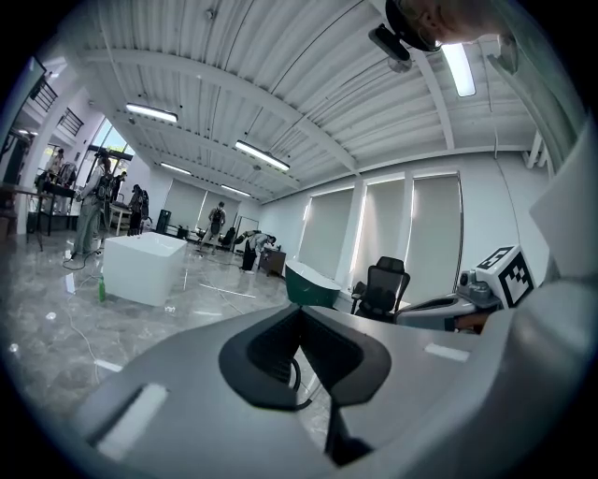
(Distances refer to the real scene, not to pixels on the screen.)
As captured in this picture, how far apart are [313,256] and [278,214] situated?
8.249ft

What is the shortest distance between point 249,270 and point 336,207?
285.2cm

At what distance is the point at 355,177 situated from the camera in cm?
284.6

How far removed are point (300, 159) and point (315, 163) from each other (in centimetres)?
36.0

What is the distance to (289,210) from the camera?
4.836 meters

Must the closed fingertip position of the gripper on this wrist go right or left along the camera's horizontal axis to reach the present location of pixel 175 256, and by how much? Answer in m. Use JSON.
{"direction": "left", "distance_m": 1.632}

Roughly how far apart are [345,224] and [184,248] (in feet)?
10.491

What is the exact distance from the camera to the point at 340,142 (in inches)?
86.99

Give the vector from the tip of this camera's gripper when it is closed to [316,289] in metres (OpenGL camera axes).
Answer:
(0.248, -0.753, -1.993)

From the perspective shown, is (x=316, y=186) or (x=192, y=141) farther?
(x=316, y=186)

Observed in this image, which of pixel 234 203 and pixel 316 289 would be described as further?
pixel 234 203

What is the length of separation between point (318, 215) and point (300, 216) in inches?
29.15

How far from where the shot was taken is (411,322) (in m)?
0.128

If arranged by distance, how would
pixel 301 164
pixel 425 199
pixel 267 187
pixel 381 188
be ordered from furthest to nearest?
pixel 267 187 → pixel 301 164 → pixel 381 188 → pixel 425 199

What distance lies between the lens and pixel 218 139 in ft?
8.708

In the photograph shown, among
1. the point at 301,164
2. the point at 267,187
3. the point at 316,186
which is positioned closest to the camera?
the point at 301,164

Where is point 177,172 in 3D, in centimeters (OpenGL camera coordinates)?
(-453.6, 243.6, -397.0)

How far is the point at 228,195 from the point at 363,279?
18.194 ft

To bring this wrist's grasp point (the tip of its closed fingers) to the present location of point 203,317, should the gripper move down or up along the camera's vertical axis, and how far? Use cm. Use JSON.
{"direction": "down", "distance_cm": 81.4}

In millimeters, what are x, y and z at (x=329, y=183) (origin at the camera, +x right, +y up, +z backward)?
(777, 1428, -3517)

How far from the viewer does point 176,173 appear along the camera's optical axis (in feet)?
12.995

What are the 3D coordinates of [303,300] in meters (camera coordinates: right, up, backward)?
(0.057, -1.065, -2.254)

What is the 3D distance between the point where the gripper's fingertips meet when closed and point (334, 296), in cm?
228.6

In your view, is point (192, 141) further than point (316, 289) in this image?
Yes

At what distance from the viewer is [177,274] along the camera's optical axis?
175.6cm

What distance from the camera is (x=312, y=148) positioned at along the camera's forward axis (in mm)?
2547

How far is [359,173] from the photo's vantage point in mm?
2656
